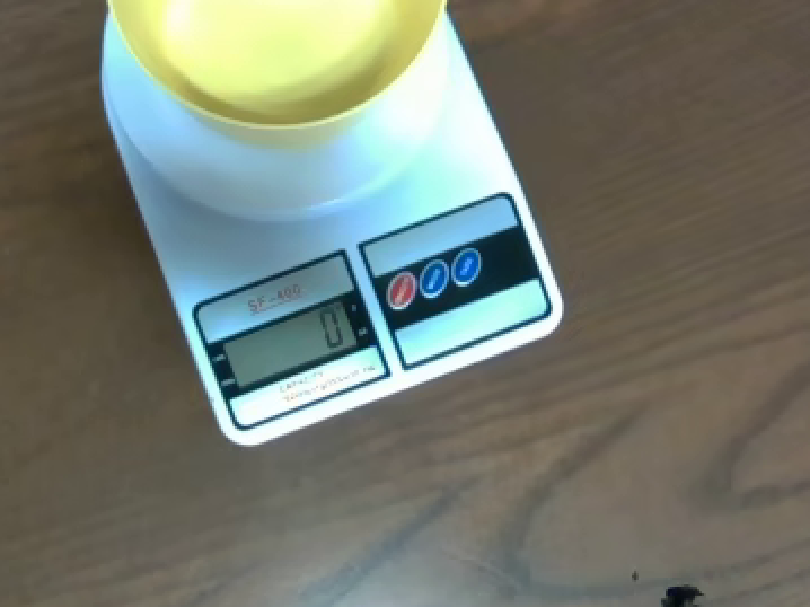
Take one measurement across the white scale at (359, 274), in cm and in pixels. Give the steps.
Actual size ≈ 15.0 cm
Edges: (154, 242), (491, 120)
Size in the image = √((491 - 154)² + (242 - 120)²) = 358 px
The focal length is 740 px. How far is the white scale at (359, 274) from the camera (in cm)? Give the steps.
Depth = focal length · actual size / size in the image = 740 · 15.0 / 358 = 31.0 cm
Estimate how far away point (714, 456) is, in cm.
31.6
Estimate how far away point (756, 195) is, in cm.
32.7
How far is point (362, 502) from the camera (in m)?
0.315
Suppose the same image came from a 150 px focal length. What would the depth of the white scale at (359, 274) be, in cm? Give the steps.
Depth = focal length · actual size / size in the image = 150 · 15.0 / 358 = 6.3 cm
